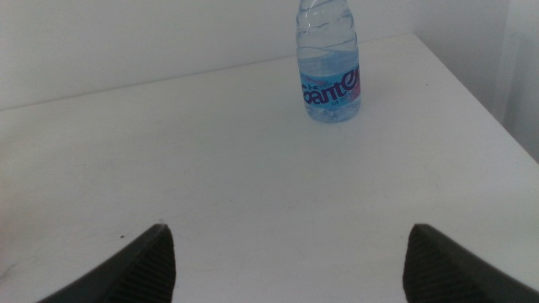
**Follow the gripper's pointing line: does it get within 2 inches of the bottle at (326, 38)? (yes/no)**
no

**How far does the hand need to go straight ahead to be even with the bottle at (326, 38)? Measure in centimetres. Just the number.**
28.9

